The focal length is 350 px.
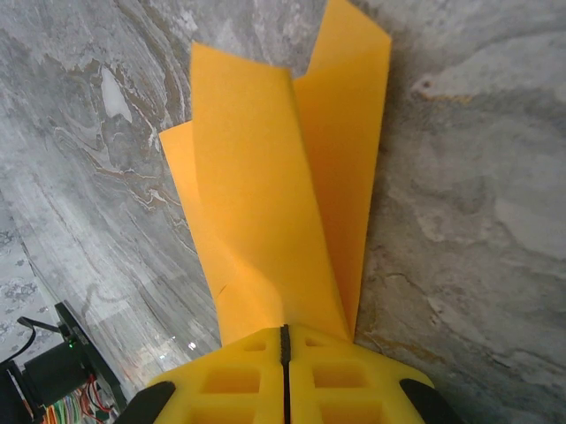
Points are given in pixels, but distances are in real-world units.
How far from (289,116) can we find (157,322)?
0.528 ft

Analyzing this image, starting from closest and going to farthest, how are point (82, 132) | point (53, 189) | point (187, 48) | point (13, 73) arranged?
point (187, 48), point (82, 132), point (13, 73), point (53, 189)

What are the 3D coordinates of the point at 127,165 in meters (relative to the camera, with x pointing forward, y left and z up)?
(0.134, 0.061, 0.018)

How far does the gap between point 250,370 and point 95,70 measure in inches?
4.57

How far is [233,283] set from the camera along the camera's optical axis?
0.10 m

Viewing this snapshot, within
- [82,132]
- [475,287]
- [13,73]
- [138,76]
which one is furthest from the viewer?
[13,73]

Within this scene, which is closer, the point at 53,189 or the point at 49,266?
the point at 53,189

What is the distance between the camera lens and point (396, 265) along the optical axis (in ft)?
0.20

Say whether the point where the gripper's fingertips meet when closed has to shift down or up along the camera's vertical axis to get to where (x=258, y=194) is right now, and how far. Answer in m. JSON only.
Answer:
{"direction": "up", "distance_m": 0.039}

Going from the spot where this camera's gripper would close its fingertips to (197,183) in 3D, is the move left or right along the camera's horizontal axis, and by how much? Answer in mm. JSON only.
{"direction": "left", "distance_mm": 25}

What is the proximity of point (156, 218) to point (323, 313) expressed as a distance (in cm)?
8.3

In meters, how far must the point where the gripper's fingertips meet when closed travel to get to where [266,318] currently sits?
0.009

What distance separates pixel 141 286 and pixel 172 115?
115 millimetres

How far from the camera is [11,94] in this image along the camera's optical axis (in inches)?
9.27

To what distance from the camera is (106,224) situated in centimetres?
18.6

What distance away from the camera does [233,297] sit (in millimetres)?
106

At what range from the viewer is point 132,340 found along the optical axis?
249 mm

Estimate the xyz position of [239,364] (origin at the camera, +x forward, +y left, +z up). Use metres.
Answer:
(0.071, 0.009, -0.031)

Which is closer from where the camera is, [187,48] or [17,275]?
[187,48]

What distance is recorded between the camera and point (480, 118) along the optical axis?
0.146ft

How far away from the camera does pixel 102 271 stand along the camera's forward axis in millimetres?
235

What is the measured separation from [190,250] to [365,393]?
0.265 ft

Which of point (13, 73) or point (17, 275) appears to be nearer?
point (13, 73)

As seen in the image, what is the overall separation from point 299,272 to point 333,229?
0.01 metres

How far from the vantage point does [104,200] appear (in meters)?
0.17

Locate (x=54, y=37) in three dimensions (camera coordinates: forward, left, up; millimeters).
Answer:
(140, 94, 72)

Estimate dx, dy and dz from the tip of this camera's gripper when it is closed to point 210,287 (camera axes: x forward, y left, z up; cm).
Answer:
(2.2, 2.5, 1.0)
